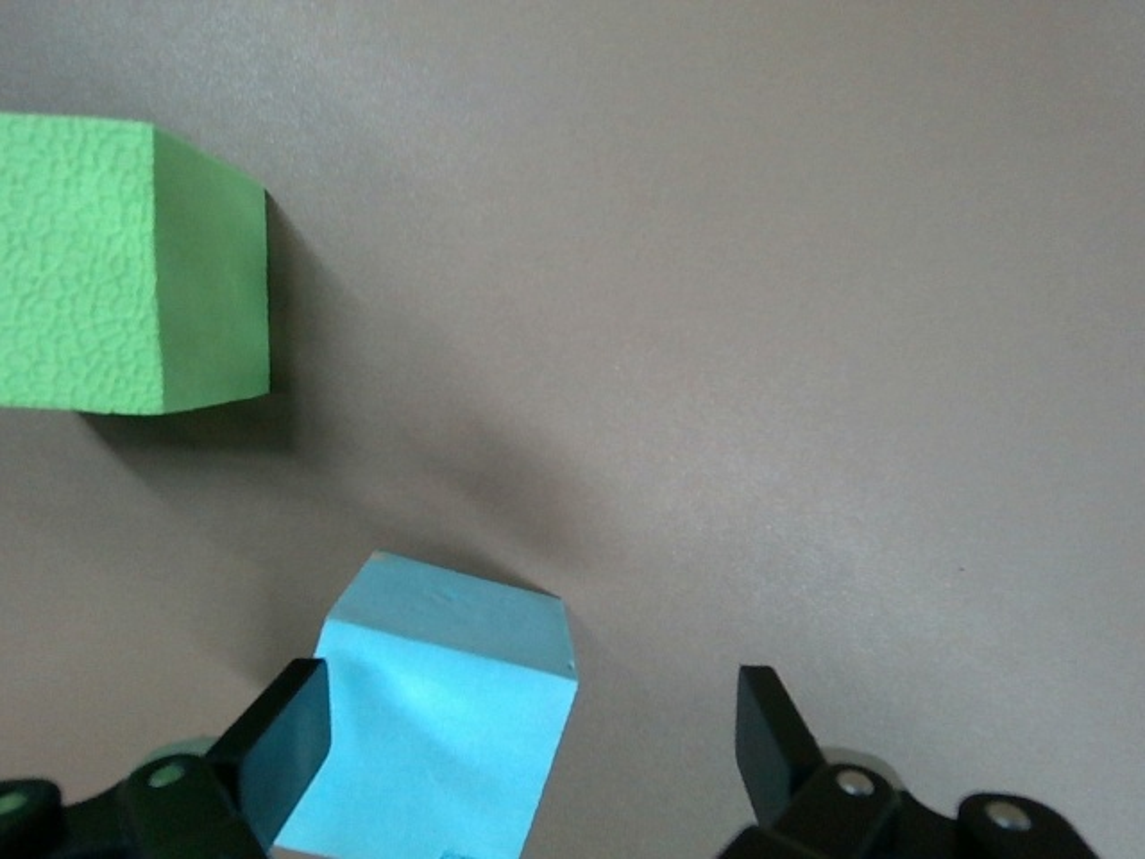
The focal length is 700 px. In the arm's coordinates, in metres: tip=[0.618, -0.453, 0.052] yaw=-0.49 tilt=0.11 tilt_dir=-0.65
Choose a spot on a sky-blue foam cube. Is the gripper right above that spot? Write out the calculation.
Sky-blue foam cube: at (449, 716)
Spot straight below the gripper: (534, 699)
Offset right in the image ≈ -0.020 m
Offset up in the image ≈ -0.001 m
Image right, in the arm's axes = (cos(yaw), sin(yaw)) = (cos(-0.49), sin(-0.49)) = (0.882, -0.471)
Image up, in the arm's axes = (-sin(yaw), cos(yaw)) = (0.471, 0.882)
Move = offset right × image right + offset up × image up = -0.020 × (0.882, -0.471) + (-0.001) × (0.471, 0.882) = (-0.018, 0.009) m
Goal = tip + move = (0.618, -0.453) + (-0.018, 0.009) = (0.600, -0.444) m
Length of the move = √((-0.018)² + 0.009²) = 0.02012 m
Lined up (within 0.02 m)? 0.02012 ≥ 0.02, so no
